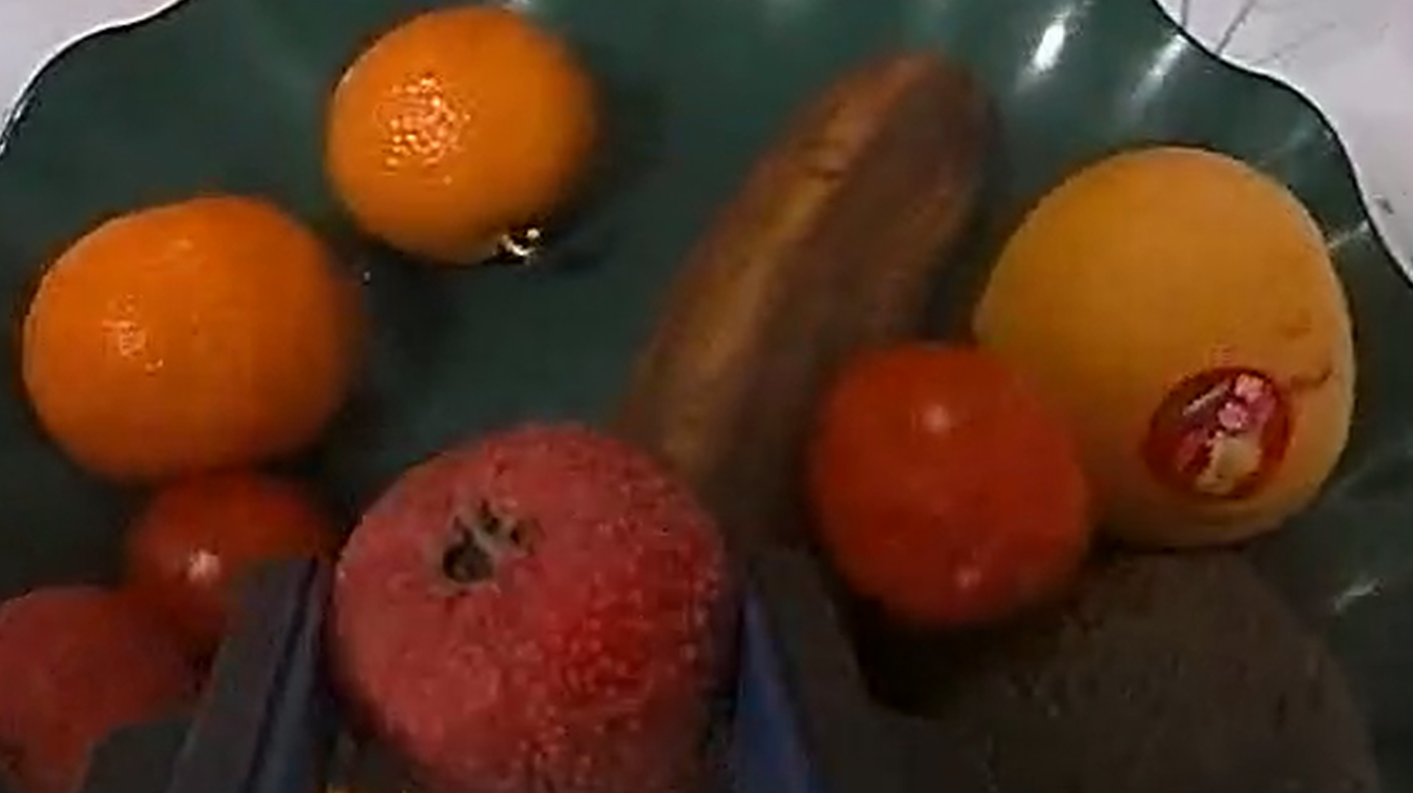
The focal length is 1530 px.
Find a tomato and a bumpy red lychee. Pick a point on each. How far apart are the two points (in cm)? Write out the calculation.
Tomato: pixel (944, 484), depth: about 16.2 cm
Bumpy red lychee: pixel (538, 629), depth: about 10.6 cm
Gap across the image: about 4.5 cm
Depth gap = 16.2 - 10.6 = 5.6 cm
Total distance = sqrt(gap across the image^2 + depth gap^2) = sqrt(4.5^2 + 5.6^2) = 7.2 cm
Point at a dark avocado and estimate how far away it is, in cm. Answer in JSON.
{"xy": [1176, 704], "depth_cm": 14.3}
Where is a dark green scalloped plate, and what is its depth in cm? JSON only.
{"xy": [1224, 106], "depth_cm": 22.9}
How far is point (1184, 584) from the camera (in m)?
0.16
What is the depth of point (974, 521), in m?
0.16
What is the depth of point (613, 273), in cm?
23.4
